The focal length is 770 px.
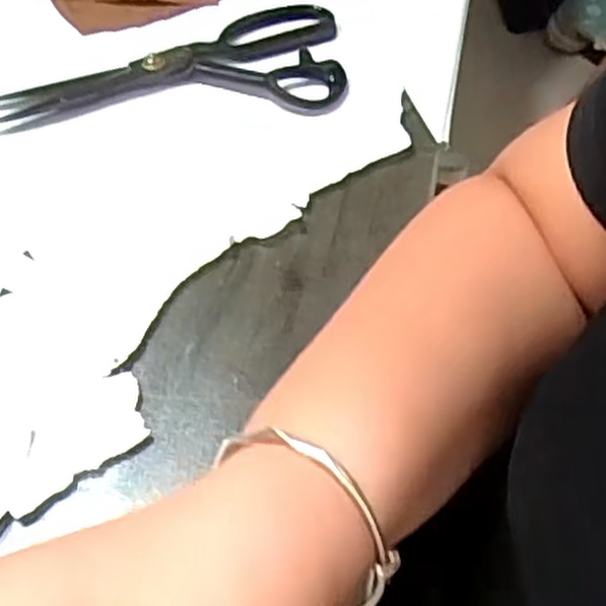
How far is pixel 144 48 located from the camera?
1.872 feet

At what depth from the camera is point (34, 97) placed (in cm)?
50.3

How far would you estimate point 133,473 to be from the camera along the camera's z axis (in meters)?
0.371

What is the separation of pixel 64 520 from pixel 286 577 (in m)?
0.204

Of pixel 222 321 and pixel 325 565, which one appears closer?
pixel 325 565

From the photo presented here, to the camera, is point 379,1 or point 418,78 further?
point 418,78

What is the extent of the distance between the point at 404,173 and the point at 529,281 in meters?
0.196

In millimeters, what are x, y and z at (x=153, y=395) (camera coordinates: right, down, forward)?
(-77, 48, 396)

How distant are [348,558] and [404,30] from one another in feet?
2.593

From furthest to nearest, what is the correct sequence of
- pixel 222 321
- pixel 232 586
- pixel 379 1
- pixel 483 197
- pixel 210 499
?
pixel 379 1
pixel 222 321
pixel 483 197
pixel 210 499
pixel 232 586

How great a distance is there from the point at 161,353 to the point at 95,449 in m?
0.064

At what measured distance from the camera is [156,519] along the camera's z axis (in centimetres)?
19.5

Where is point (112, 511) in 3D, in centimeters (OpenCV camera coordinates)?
(-9.0, 9.8, 36.2)

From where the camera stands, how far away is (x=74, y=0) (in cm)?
56.9

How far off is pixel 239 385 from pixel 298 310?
0.058m

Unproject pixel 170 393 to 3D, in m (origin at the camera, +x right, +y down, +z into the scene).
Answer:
(-0.069, 0.047, 0.399)

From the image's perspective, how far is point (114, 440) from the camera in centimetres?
37.7

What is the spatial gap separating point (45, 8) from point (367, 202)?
11.55 inches

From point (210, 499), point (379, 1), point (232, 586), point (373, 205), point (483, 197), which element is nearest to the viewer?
point (232, 586)

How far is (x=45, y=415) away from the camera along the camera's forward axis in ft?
1.238

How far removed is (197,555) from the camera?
0.184 meters

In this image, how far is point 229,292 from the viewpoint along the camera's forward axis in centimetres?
43.7
